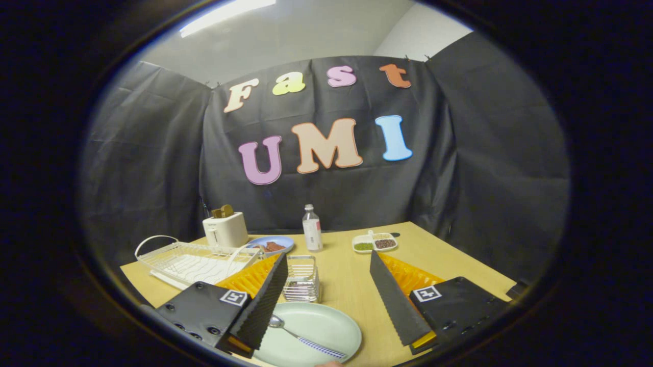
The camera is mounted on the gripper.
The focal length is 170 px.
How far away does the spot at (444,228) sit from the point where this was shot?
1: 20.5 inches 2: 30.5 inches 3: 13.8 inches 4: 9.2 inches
2
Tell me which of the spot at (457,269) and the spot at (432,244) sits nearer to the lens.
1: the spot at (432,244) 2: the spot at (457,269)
2
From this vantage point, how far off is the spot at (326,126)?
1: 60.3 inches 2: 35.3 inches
2
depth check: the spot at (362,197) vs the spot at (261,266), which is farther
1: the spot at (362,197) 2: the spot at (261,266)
1
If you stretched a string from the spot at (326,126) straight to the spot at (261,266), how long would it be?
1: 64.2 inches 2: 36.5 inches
2
